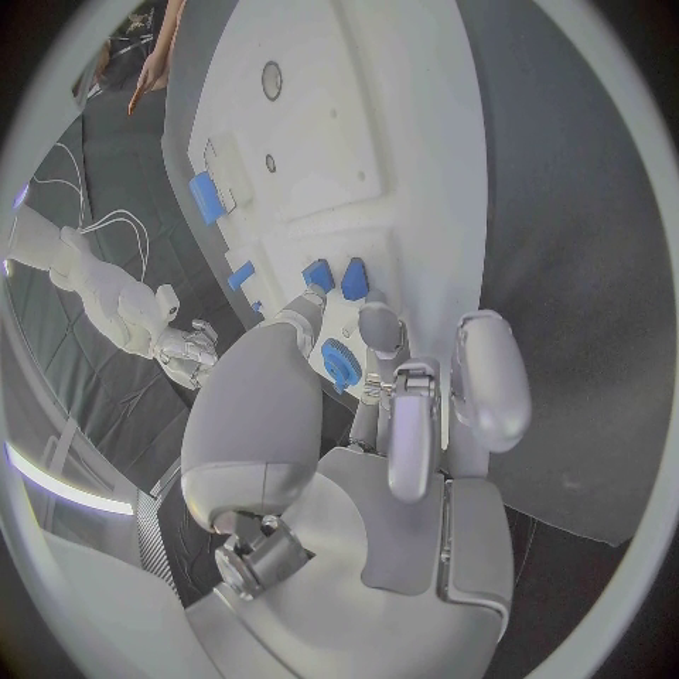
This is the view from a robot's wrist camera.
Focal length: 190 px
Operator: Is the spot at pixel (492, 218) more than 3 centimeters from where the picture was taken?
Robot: Yes.
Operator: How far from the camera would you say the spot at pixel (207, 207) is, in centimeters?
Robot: Roughly 20.8 centimeters.
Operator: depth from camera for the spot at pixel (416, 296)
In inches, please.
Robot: Roughly 4.7 inches.
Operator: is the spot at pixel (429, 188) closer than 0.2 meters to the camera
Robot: Yes.
